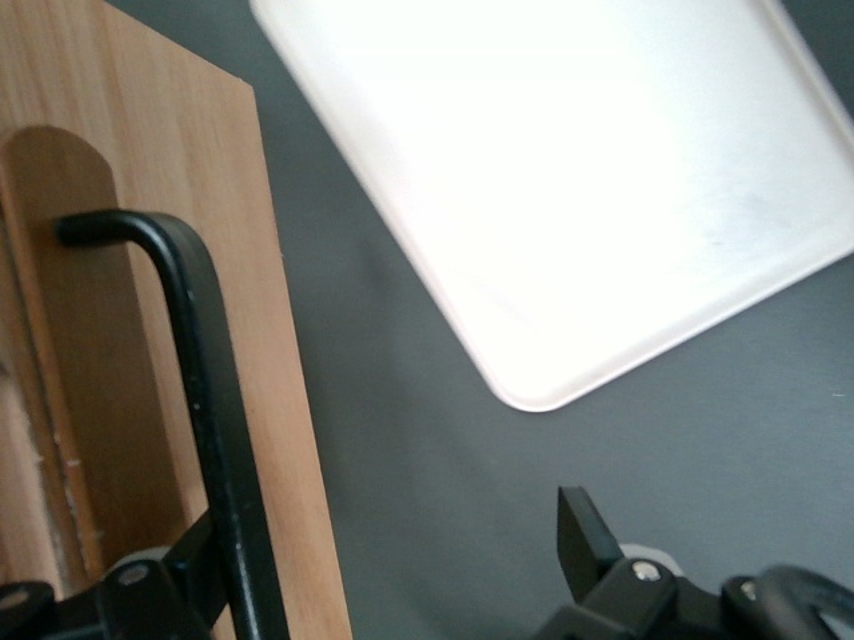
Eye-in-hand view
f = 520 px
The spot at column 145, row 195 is 24.5 centimetres above the tabletop.
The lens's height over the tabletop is 37.6 centimetres.
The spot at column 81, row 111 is 26.1 centimetres above the tabletop.
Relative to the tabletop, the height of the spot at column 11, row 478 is 29.6 centimetres.
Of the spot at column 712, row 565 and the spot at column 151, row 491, the spot at column 151, row 491 is higher.
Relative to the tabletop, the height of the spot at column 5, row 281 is 29.1 centimetres.
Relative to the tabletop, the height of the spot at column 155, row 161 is 23.6 centimetres.
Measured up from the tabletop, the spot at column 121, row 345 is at 26.8 centimetres.
